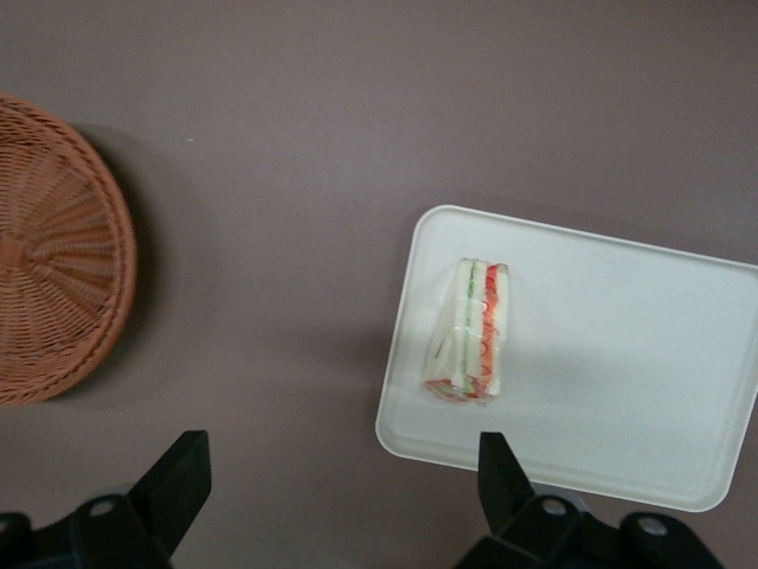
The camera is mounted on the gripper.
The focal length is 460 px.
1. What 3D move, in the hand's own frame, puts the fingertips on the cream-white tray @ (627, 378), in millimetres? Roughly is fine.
269 millimeters to the right, 91 millimeters down, 300 millimeters forward
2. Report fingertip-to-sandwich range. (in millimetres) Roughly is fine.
~260 millimeters
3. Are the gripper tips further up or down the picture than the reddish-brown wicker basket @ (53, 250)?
down
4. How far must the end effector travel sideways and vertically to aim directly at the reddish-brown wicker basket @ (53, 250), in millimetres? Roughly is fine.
317 millimeters to the left, 42 millimeters up
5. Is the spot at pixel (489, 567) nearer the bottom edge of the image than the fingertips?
yes
